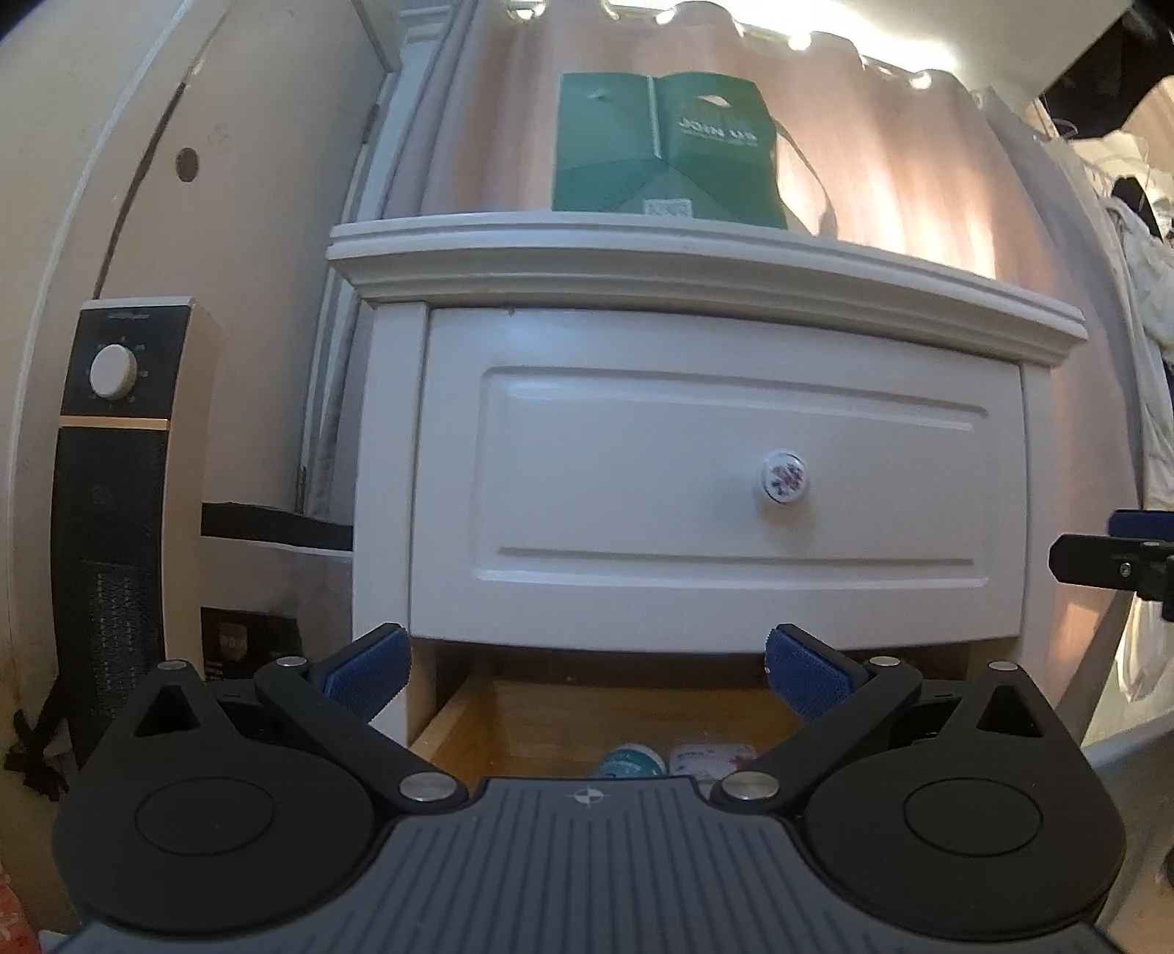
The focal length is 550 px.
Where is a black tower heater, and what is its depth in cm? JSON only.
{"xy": [118, 500], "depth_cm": 27.3}
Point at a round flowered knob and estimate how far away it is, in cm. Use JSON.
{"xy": [784, 478], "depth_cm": 26.8}
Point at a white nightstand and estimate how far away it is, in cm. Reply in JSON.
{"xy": [705, 294], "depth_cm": 28.4}
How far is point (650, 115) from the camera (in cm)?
34.0
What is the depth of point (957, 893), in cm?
3.5
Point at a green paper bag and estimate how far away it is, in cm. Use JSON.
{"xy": [661, 155], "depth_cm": 33.4}
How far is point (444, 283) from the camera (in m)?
0.283
